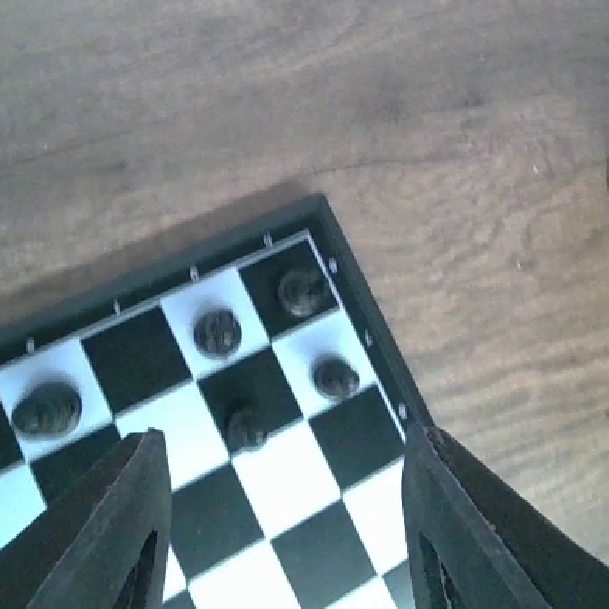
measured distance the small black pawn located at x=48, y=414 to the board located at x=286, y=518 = 4 inches.
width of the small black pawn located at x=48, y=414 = 1 inch.
